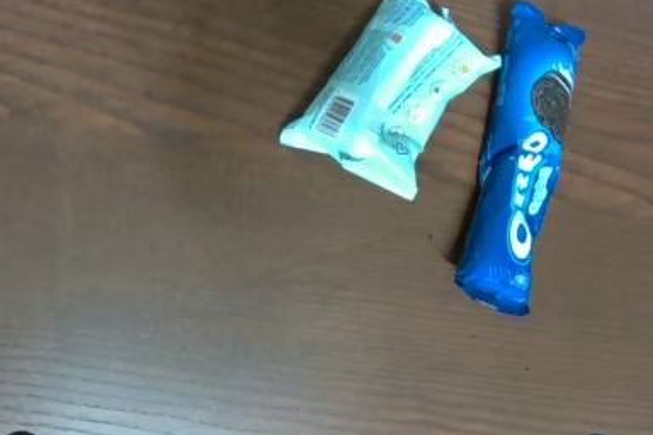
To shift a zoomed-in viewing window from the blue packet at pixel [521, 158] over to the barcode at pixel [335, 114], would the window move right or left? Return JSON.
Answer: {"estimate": "left"}
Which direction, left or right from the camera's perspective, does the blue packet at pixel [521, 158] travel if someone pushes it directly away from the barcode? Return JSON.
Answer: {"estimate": "right"}
